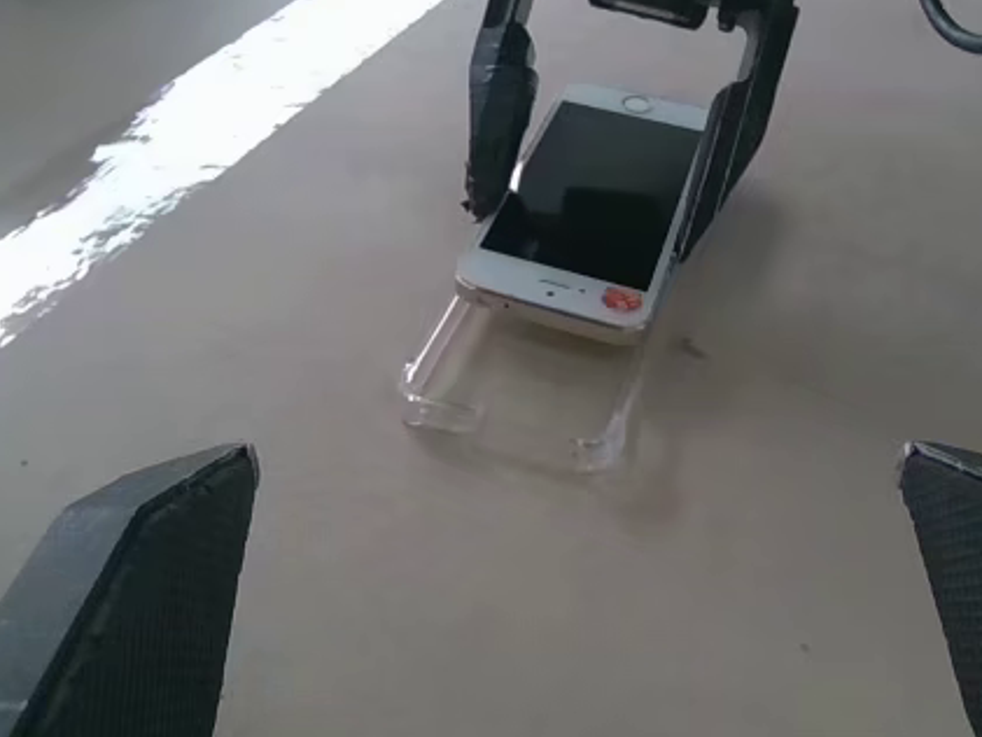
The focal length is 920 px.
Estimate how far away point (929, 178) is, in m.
0.301
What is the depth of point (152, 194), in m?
0.281
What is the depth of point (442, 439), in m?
0.219
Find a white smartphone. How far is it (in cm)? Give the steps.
Position in the image: (574, 246)
Edges: (514, 183), (677, 233)
Span in pixels = sqrt((677 - 514)^2 + (233 - 183)^2) = 170 px
Physical span: about 5.1 cm
Distance = focal length * physical span / span in pixels = 920 * 5.1 / 170 = 27.6 cm
